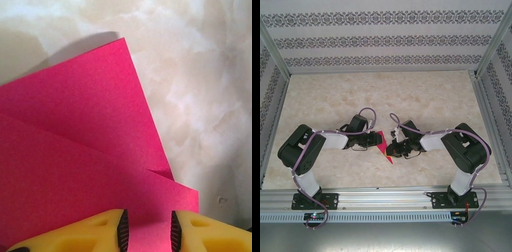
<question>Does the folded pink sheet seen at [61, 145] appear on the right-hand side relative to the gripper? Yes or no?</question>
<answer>No.</answer>
